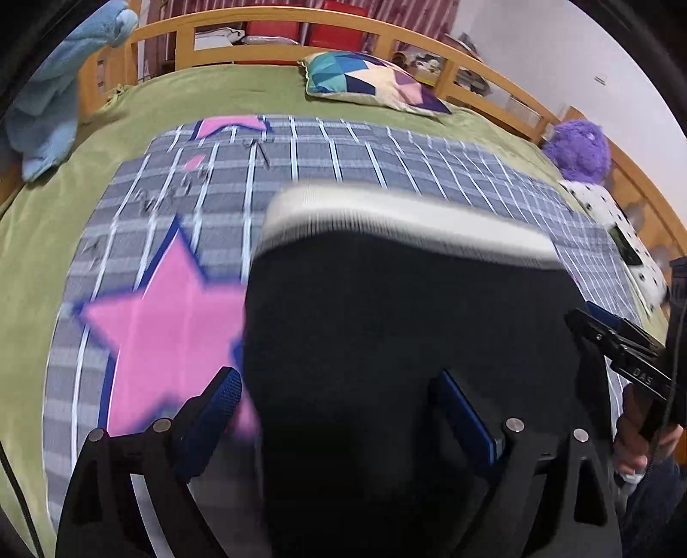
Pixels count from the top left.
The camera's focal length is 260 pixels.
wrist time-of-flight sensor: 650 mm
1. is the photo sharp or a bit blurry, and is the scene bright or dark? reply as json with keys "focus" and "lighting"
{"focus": "a bit blurry", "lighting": "bright"}
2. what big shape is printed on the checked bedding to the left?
it's a large pink star with a dark blue edge.
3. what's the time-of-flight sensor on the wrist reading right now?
650 mm
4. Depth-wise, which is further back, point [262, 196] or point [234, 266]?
Point [262, 196]
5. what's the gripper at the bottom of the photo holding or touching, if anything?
it looks to be holding up a black piece of fabric with a white band along the top.
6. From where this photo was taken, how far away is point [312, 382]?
About 105 mm
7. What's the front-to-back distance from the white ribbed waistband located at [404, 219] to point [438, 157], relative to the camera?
About 215 mm
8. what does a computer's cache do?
it keeps recently or often used data close by so it can be fetched faster.
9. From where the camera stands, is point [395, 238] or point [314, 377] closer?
Point [314, 377]
